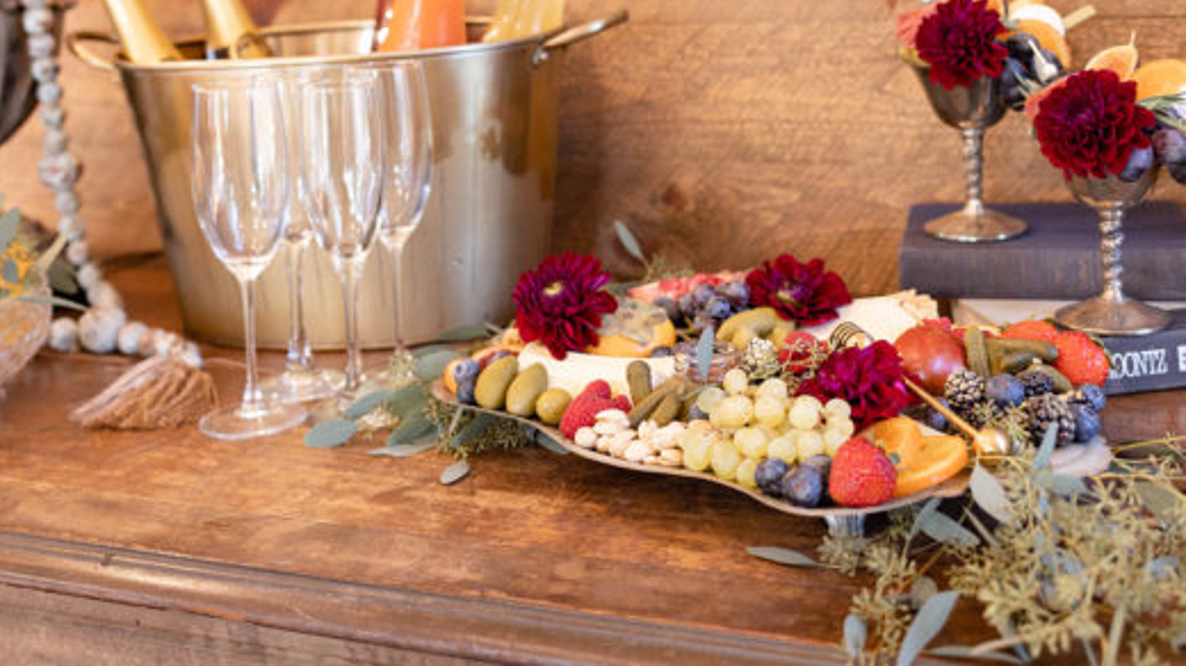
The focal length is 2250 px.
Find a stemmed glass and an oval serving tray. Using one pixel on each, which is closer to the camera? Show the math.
Stemmed glass: pixel (242, 217), depth: about 153.5 cm
Oval serving tray: pixel (712, 480), depth: about 135.8 cm
Depths: 135.8 < 153.5
Answer: oval serving tray
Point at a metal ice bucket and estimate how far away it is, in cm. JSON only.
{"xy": [461, 195], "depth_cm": 170.2}
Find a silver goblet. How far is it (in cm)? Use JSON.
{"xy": [972, 128], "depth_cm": 164.5}
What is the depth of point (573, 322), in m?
1.515
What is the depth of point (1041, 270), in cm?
158.7
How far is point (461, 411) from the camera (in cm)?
152.0
